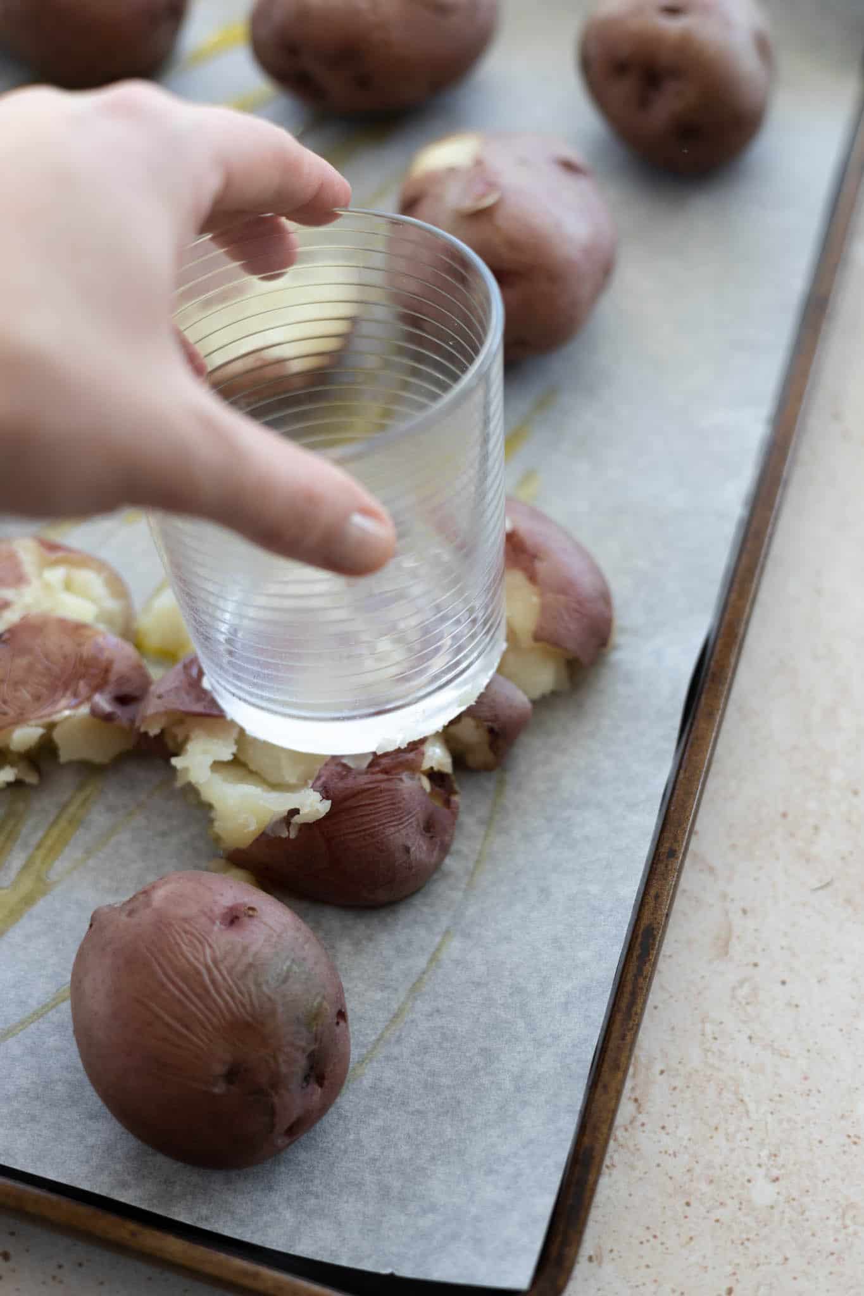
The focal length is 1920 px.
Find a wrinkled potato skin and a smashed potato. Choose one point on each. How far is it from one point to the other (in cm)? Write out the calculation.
Wrinkled potato skin: pixel (209, 1020), depth ≈ 36.3 cm
Smashed potato: pixel (550, 603), depth ≈ 44.5 cm
Offset in the image plane ≈ 10.7 cm
Depth offset = 44.5 - 36.3 = 8.2 cm
Straight-line distance = √(offset in the image plane² + depth offset²) = √(10.7² + 8.2²) = 13.5 cm
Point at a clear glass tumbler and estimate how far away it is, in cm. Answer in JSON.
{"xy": [393, 429], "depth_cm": 37.0}
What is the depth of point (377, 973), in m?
0.41
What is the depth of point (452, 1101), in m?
0.39
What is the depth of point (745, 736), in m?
0.47
